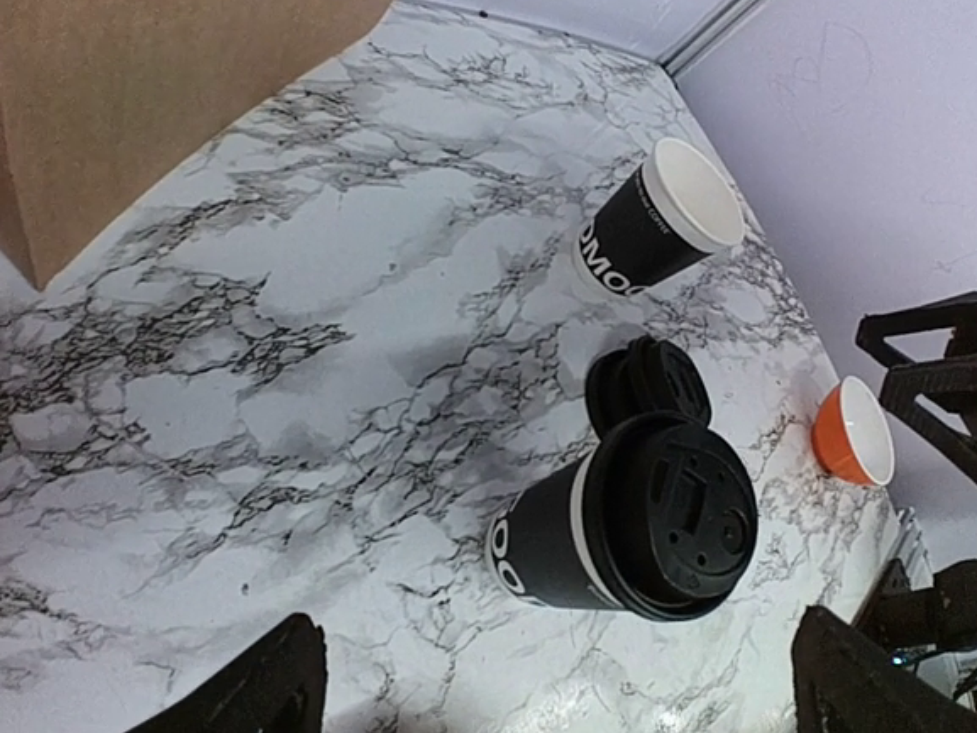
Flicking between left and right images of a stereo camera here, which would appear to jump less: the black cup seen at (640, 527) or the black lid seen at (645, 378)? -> The black lid.
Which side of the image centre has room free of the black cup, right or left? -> Left.
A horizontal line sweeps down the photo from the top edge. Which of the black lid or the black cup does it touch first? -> The black lid.
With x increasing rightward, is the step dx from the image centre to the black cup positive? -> Yes.
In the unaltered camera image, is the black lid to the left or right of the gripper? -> Right.
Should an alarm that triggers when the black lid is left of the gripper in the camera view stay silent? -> Yes.
